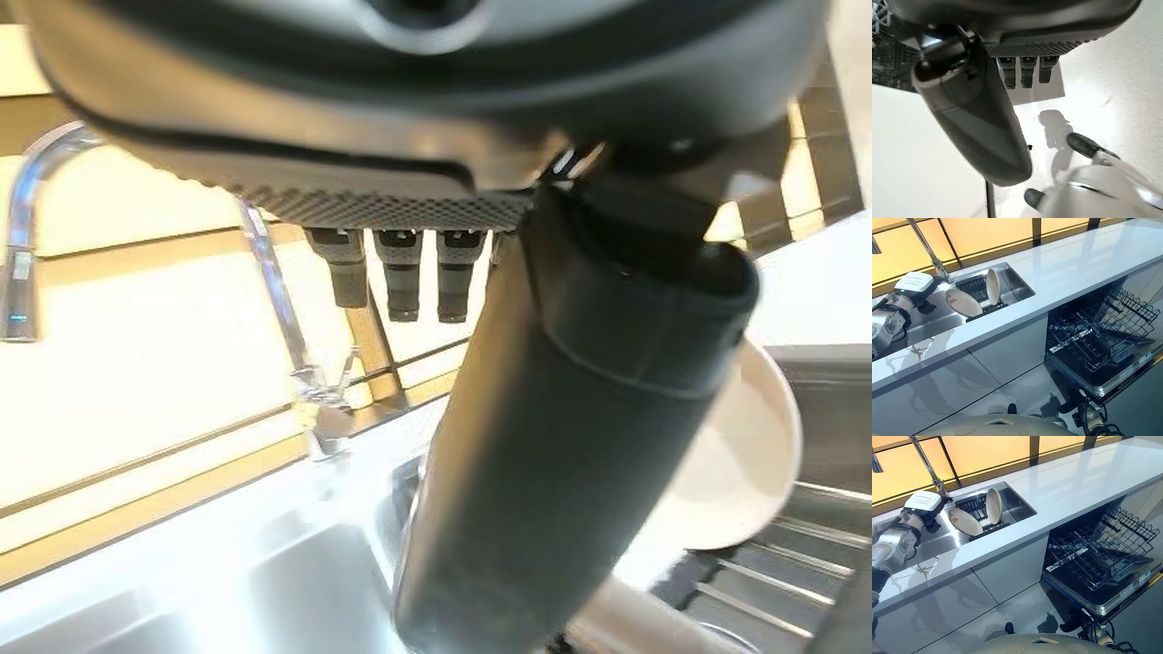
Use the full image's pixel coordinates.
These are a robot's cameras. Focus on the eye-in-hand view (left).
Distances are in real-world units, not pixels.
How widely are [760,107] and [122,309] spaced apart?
22.58 inches

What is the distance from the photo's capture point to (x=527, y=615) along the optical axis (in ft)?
0.258

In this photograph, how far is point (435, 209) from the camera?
7.7cm

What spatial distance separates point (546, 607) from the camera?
7.7 centimetres

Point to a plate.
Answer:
(745, 458)

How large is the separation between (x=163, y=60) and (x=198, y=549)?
1.438 ft

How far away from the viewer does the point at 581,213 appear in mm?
55

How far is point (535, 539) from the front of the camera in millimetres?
68

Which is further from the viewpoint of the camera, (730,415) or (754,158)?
(730,415)

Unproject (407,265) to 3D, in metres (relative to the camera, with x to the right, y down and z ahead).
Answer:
(-0.020, -0.032, 0.171)

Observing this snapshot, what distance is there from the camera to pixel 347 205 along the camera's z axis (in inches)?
3.00

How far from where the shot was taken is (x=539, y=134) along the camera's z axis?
0.166ft

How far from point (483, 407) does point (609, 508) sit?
24 mm

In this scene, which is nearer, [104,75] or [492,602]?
[104,75]

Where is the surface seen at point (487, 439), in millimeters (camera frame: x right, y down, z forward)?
(5, 15, 64)

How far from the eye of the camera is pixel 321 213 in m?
0.081

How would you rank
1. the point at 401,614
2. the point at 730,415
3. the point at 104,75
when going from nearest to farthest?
the point at 104,75
the point at 401,614
the point at 730,415

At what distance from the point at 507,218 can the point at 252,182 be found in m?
0.043
